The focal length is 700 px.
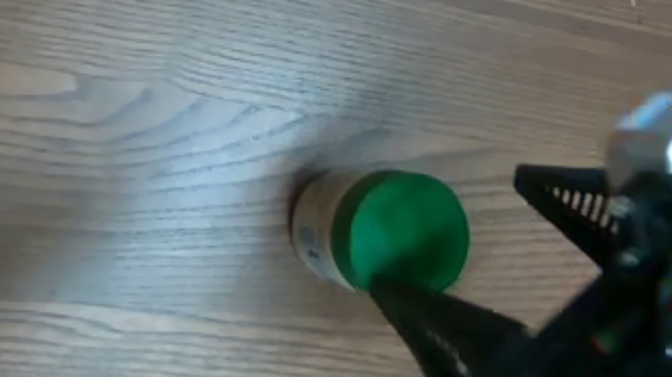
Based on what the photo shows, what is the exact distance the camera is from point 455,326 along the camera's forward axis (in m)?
0.267

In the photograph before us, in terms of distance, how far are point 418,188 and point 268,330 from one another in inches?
5.13

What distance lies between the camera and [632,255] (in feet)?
0.794

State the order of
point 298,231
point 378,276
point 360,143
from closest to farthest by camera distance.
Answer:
1. point 378,276
2. point 298,231
3. point 360,143

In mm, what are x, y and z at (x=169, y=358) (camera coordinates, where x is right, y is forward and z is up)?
(-94, 386, -96)

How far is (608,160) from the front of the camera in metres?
0.238

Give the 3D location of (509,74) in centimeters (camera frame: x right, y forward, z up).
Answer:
(11.0, 46.5, 7.4)

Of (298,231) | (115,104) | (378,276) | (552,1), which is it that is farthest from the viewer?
(552,1)

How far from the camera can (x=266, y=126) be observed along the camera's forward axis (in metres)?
0.403

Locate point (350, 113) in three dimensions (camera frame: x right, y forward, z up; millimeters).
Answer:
(7, 423, 45)

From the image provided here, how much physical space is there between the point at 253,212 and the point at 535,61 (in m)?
0.213

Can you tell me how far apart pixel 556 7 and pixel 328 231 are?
0.238 metres

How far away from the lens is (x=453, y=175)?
45.2cm

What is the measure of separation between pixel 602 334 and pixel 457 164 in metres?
0.212

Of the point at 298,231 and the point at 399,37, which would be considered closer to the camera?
the point at 298,231

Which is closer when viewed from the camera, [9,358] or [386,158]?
[9,358]

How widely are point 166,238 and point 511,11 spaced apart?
262mm

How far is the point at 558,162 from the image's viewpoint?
0.482 m

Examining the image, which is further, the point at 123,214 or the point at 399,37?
the point at 399,37

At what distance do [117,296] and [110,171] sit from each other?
0.069m

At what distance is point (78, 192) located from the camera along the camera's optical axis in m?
0.363

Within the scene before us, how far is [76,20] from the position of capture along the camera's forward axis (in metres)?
0.360

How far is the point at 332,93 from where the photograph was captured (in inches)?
16.46
